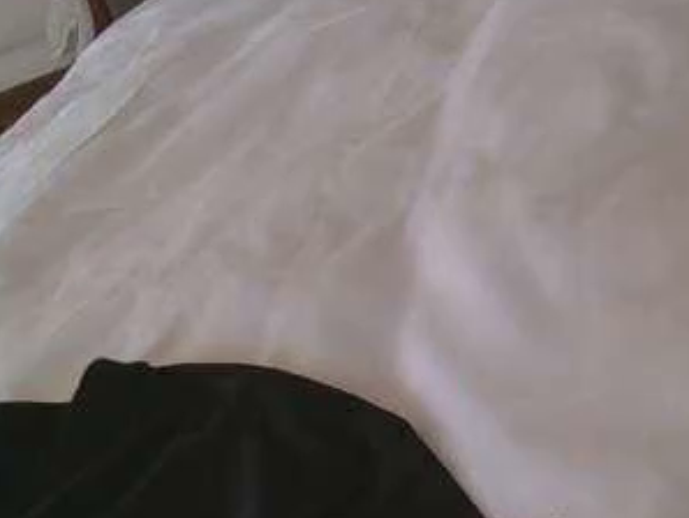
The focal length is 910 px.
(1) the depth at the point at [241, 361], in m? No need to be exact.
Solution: Approximately 0.44 metres
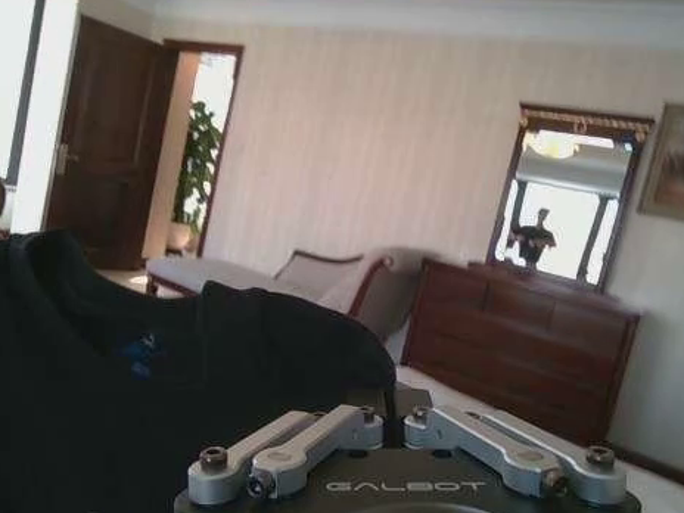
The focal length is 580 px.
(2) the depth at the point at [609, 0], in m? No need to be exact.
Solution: Approximately 3.14 metres
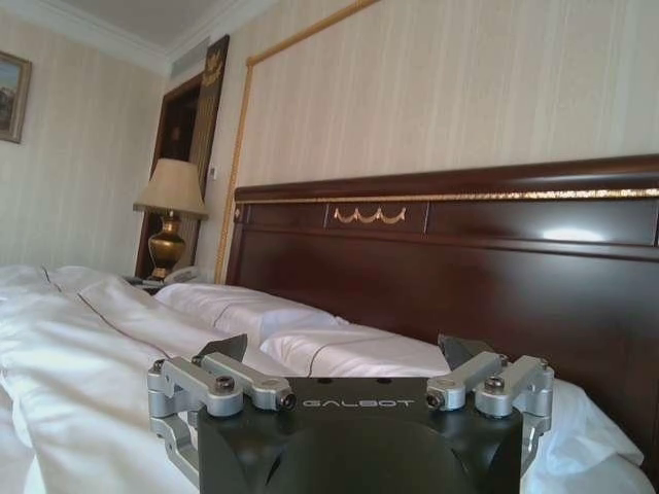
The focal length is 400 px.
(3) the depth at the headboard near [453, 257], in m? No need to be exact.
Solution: Approximately 1.19 metres
